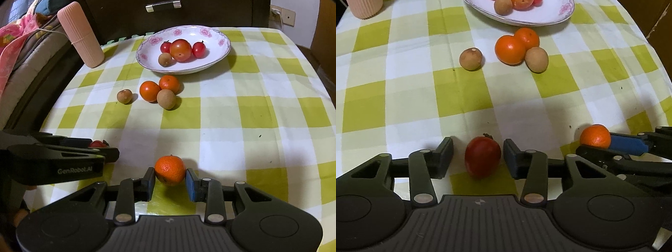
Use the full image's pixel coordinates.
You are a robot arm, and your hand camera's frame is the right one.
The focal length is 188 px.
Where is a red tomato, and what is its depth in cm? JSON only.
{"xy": [482, 157], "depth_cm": 13.6}
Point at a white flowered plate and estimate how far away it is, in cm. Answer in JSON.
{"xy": [470, 3], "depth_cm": 20.9}
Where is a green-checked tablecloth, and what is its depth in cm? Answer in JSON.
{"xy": [455, 101], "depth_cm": 18.7}
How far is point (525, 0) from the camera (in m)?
0.23
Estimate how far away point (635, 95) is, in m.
0.20
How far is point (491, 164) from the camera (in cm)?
13.7
